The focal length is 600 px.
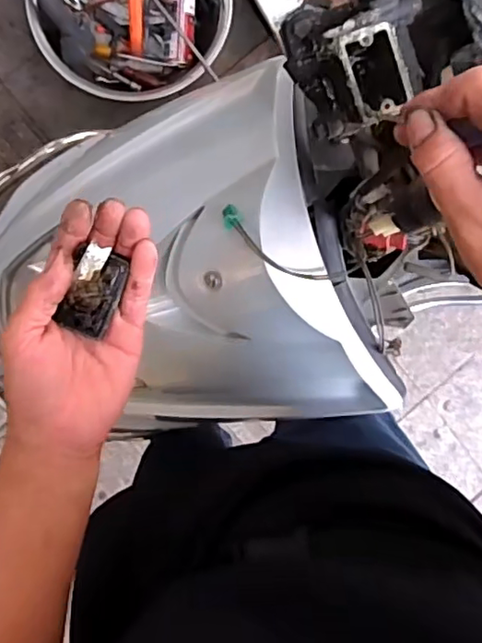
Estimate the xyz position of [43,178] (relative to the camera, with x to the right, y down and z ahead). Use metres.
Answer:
(-0.258, -0.188, 0.739)

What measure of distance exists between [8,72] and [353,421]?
104.3 cm

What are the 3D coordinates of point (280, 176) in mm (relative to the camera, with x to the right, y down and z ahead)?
(33, -126, 500)

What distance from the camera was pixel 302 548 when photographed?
36.0cm

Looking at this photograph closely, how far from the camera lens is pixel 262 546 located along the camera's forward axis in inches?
14.34

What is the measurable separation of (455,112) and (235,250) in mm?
265

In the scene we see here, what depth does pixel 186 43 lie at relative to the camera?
116.3cm

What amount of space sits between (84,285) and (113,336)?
0.040m

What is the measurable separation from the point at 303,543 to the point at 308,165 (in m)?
0.300

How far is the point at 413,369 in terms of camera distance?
58.07 inches

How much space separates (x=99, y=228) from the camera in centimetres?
36.1

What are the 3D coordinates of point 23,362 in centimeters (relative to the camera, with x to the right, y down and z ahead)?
(-12.8, 2.2, 34.8)

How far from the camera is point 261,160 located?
20.41 inches

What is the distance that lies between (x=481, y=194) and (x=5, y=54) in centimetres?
125.0

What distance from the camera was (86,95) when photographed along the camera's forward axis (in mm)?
1229

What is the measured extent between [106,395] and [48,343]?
0.159 feet

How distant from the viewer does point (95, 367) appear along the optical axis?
38.0cm

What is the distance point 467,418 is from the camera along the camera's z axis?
1502 millimetres
